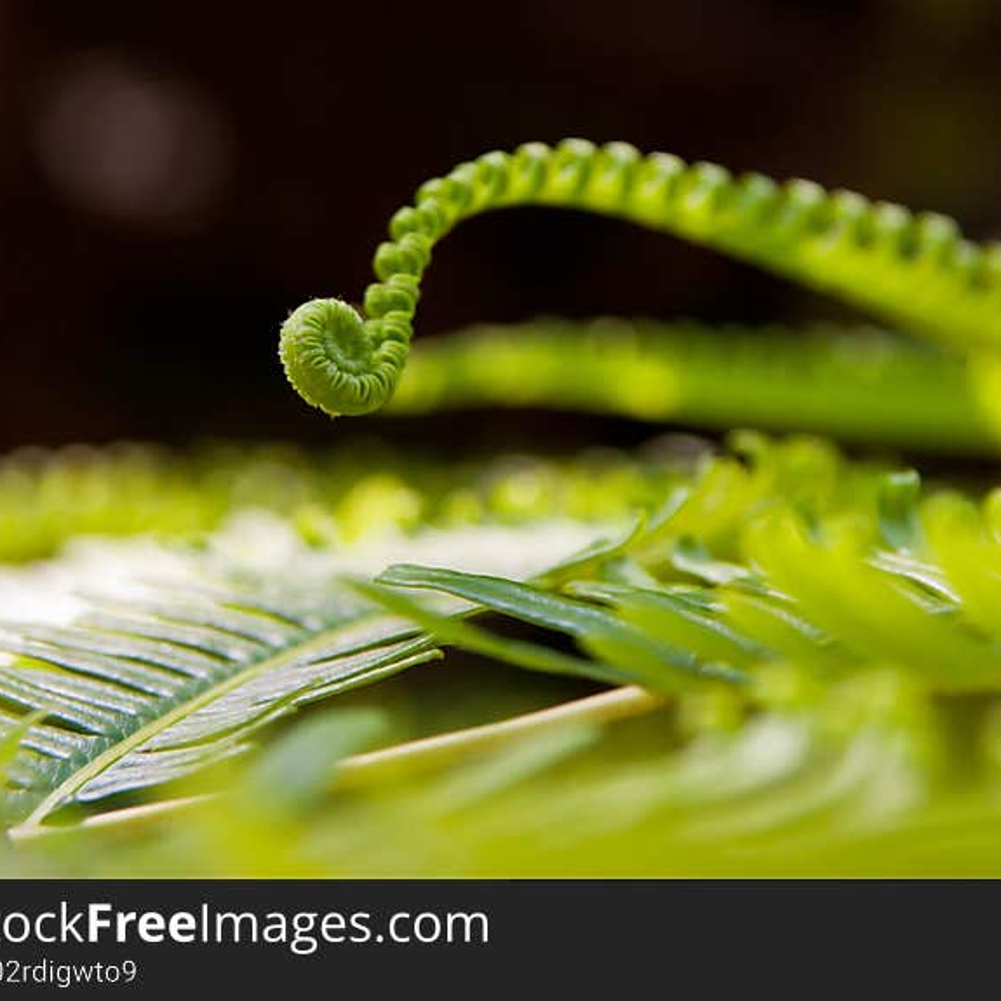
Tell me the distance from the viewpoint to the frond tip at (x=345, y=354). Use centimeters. roughly 13.5 centimeters
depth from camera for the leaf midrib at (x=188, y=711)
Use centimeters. roughly 14.6 centimeters
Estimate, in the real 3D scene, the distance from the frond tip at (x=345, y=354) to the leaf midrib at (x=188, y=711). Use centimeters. roughly 2.6 centimeters
